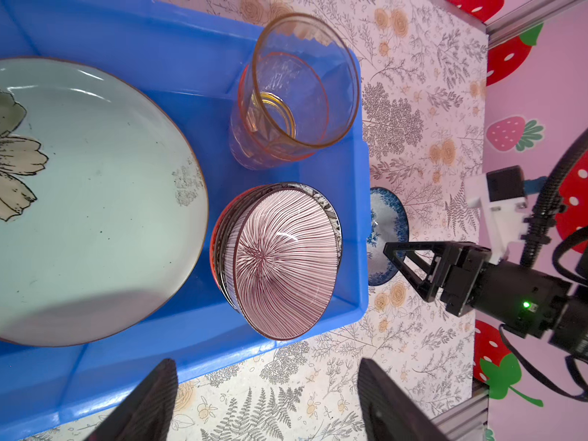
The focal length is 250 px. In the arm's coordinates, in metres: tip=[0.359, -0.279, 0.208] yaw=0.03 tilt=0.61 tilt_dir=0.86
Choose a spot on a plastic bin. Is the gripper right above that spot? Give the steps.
Plastic bin: pixel (139, 41)
Going straight down, the gripper lands at: (190, 278)
Error right in the picture ≈ -0.044 m
Error up in the picture ≈ 0.177 m
Picture right, in the arm's axes = (cos(yaw), sin(yaw)) = (cos(0.03), sin(0.03)) = (1.000, 0.030)
Picture up, in the arm's axes = (-sin(yaw), cos(yaw)) = (-0.030, 1.000)
Move = error right × picture right + error up × picture up = -0.044 × (1.000, 0.030) + 0.177 × (-0.030, 1.000) = (-0.049, 0.176) m
Goal = tip + move = (0.359, -0.279) + (-0.049, 0.176) = (0.310, -0.103) m
Length of the move = √((-0.049)² + 0.176²) = 0.183 m
Lined up (within 0.02 m)? 0.183 ≥ 0.02, so no
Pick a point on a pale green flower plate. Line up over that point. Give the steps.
Pale green flower plate: pixel (86, 206)
Going straight down, the gripper lands at: (190, 278)
Error right in the picture ≈ -0.085 m
Error up in the picture ≈ 0.069 m
Picture right, in the arm's axes = (cos(yaw), sin(yaw)) = (cos(0.03), sin(0.03)) = (1.000, 0.030)
Picture up, in the arm's axes = (-sin(yaw), cos(yaw)) = (-0.030, 1.000)
Move = error right × picture right + error up × picture up = -0.085 × (1.000, 0.030) + 0.069 × (-0.030, 1.000) = (-0.087, 0.066) m
Goal = tip + move = (0.359, -0.279) + (-0.087, 0.066) = (0.272, -0.213) m
Length of the move = √((-0.087)² + 0.066²) = 0.109 m
Lined up already (within 0.02 m)? 0.109 ≥ 0.02, so no
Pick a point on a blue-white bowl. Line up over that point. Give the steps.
Blue-white bowl: pixel (386, 225)
Going straight down, the gripper lands at: (190, 278)
Error right in the picture ≈ 0.268 m
Error up in the picture ≈ 0.051 m
Picture right, in the arm's axes = (cos(yaw), sin(yaw)) = (cos(0.03), sin(0.03)) = (1.000, 0.030)
Picture up, in the arm's axes = (-sin(yaw), cos(yaw)) = (-0.030, 1.000)
Move = error right × picture right + error up × picture up = 0.268 × (1.000, 0.030) + 0.051 × (-0.030, 1.000) = (0.266, 0.059) m
Goal = tip + move = (0.359, -0.279) + (0.266, 0.059) = (0.625, -0.220) m
Length of the move = √(0.266² + 0.059²) = 0.272 m
Lined up already (within 0.02 m)? 0.272 ≥ 0.02, so no
